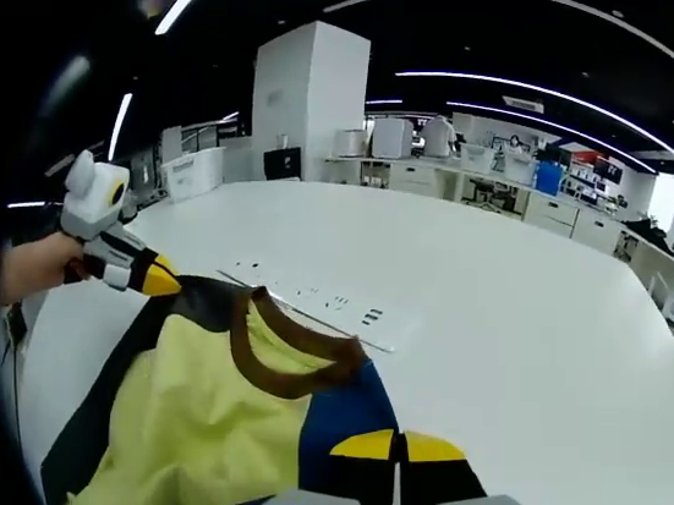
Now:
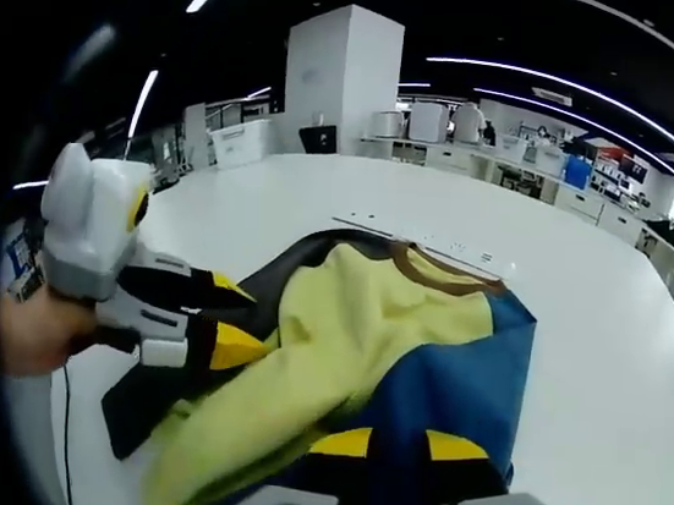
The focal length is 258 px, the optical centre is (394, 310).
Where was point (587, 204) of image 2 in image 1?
[561, 211]
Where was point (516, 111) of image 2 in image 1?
[490, 123]
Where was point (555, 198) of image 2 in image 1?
[527, 208]
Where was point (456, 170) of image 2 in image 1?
[417, 187]
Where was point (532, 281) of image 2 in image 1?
[437, 351]
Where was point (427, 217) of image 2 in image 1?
[323, 257]
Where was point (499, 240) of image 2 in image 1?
[410, 281]
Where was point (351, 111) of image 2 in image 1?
[316, 132]
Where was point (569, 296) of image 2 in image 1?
[499, 369]
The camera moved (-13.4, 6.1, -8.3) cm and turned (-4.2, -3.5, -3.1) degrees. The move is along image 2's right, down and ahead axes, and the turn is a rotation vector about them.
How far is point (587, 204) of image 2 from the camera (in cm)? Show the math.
Match in image 1: (561, 211)
Lens distortion: too large to triangulate
Estimated depth ≈ 144.0 cm
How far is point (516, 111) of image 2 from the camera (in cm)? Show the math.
Match in image 1: (490, 123)
Lens distortion: too large to triangulate
Estimated depth ≈ 406.1 cm
